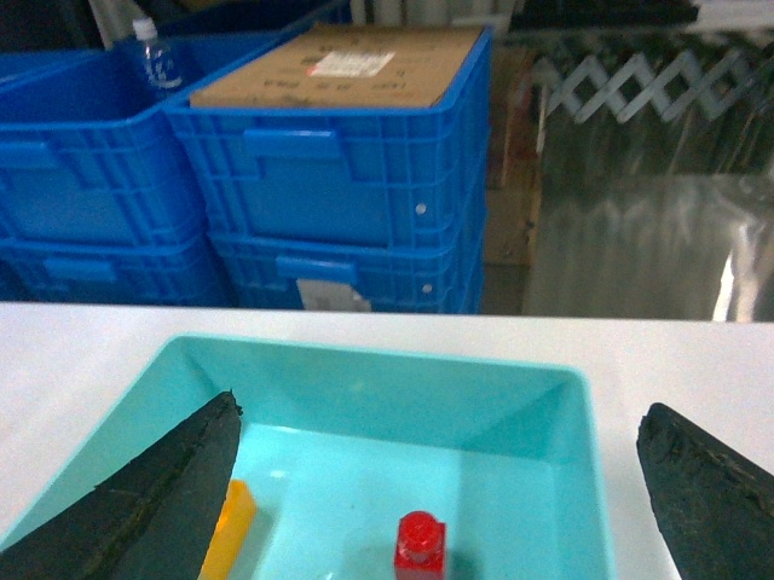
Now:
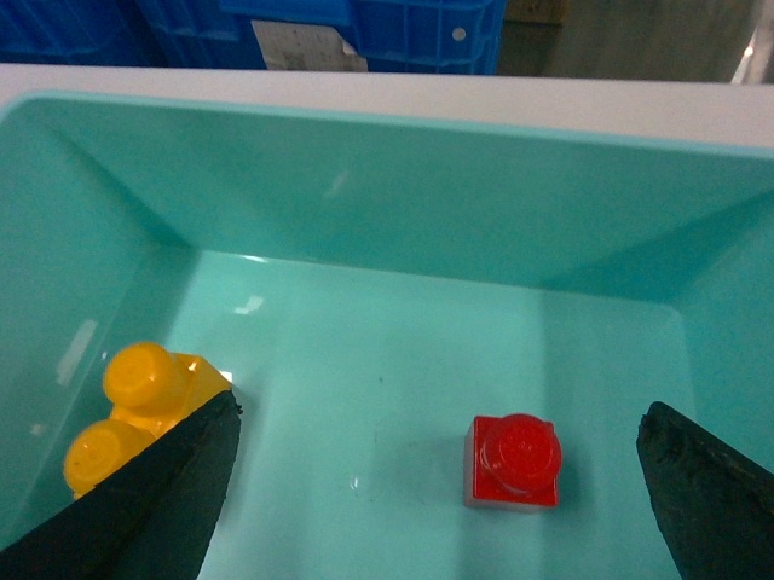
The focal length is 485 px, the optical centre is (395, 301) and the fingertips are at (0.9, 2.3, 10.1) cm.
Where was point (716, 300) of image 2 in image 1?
[563, 455]
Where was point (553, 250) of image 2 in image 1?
[457, 424]
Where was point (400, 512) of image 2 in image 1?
out of view
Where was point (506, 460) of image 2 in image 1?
[407, 535]
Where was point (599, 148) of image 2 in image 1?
[461, 365]
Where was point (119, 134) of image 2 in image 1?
[219, 356]
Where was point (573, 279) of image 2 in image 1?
[478, 443]
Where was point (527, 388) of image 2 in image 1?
[445, 512]
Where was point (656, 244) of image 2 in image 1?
[515, 419]
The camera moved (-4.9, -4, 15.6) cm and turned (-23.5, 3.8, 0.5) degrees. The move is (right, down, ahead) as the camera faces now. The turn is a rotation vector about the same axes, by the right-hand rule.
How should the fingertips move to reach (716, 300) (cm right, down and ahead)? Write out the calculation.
In image 1: (563, 455)
Lens distortion: small
Corrected for the turn = (563, 455) rotated by (23.5, -3.8, -0.5) degrees = (522, 249)
Shift in x = 522 - 716 = -194 px
Pixels from centre = 522 - 395 = 127 px
Depth = (focal length × move right - pixels from centre × move ahead) / shift = (485 × (-4.9) - 127 × 15.6) / (-194) = (-2376.5 - 1981.2) / (-194) = -4357.7 / (-194) = 22.5 cm
Right of the camera ≈ 15.1 cm
Down from the camera ≈ -0.1 cm
Offset = (right, down, depth) - fingertips = (15.1, -0.1, 22.5) - (0.9, 2.3, 10.1) = (14.2, -2.4, 12.4) cm
Between the fingers? no
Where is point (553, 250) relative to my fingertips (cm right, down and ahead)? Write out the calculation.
In image 1: (457, 424)
Lens distortion: small
Corrected for the turn = (457, 424) rotated by (23.5, -3.8, -0.5) degrees = (423, 221)
Shift in x = 423 - 553 = -130 px
Pixels from centre = 423 - 395 = 28 px
Depth = (focal length × move right - pixels from centre × move ahead) / shift = (485 × (-4.9) - 28 × 15.6) / (-130) = (-2376.5 - 436.8) / (-130) = -2813.3 / (-130) = 21.6 cm
Right of the camera = (x - centre x) × depth / focal length = (553 - 395) × 21.6 / 485 = 7.0 cm
Down from the camera = (y - centre y) × depth / focal length = (250 - 301) × 21.6 / 485 = -2.3 cm
Offset = (right, down, depth) - fingertips = (7.0, -2.3, 21.6) - (0.9, 2.3, 10.1) = (6.1, -4.6, 11.5) cm
Between the fingers? no
